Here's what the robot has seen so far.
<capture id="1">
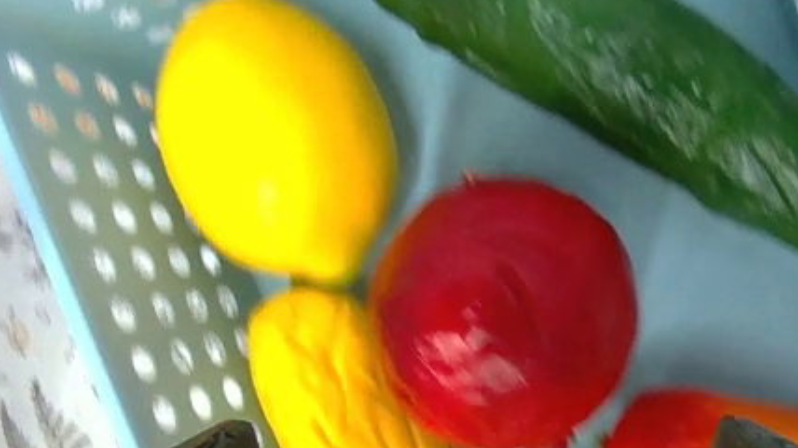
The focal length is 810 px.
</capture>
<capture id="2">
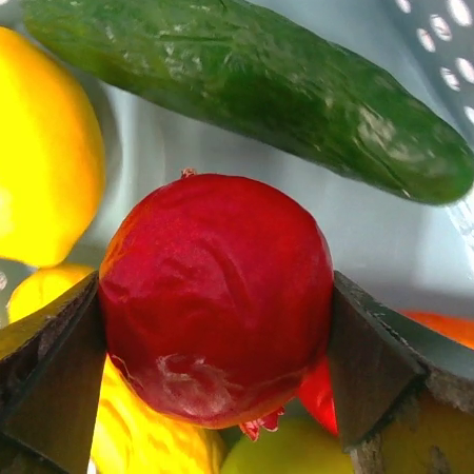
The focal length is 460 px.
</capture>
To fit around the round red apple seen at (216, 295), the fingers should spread 2 in.
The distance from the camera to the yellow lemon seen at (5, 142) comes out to 6 in.
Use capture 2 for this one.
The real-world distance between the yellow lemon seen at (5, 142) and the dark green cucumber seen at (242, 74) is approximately 3 in.
